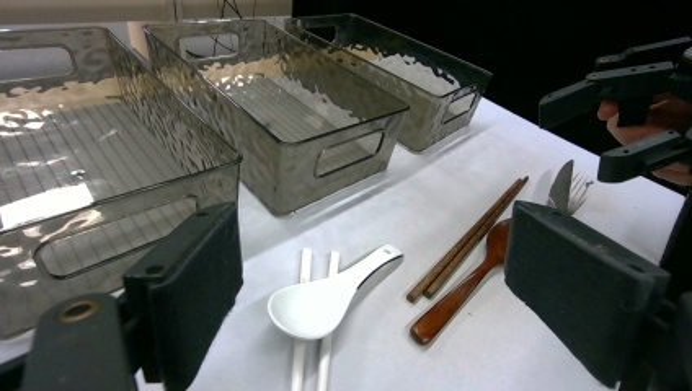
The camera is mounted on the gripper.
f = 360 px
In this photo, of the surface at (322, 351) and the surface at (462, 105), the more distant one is the surface at (462, 105).
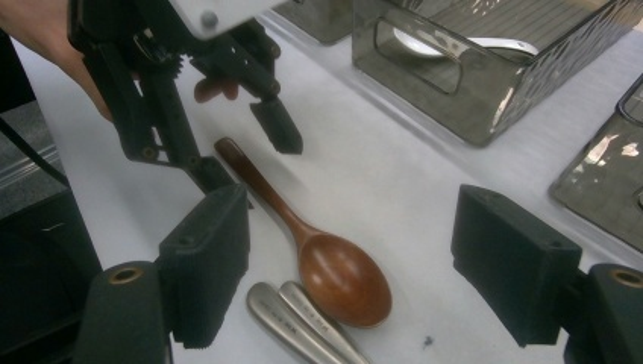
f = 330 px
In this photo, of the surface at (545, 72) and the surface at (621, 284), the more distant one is the surface at (545, 72).
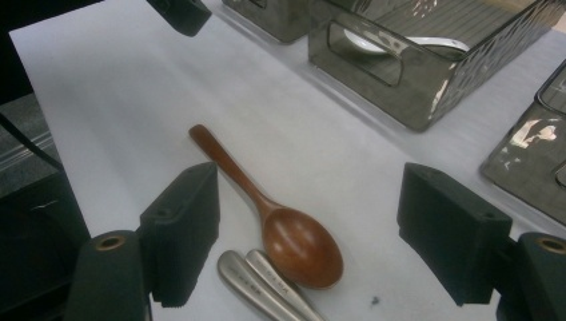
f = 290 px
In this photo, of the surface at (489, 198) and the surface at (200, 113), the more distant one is the surface at (200, 113).
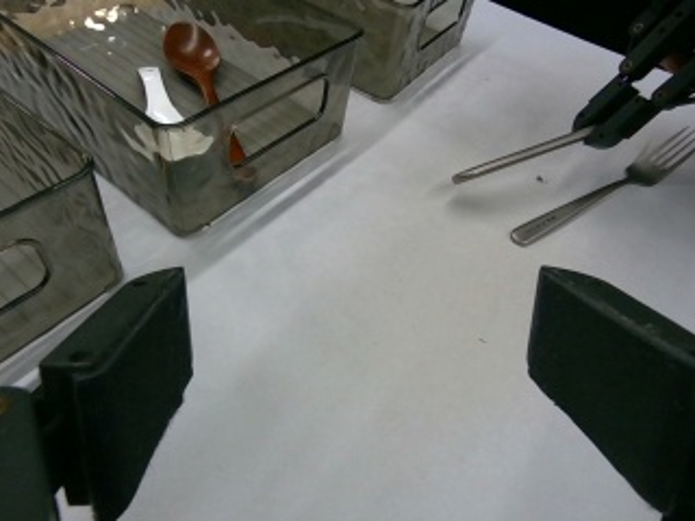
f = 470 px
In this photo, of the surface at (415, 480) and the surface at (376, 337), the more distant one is the surface at (376, 337).
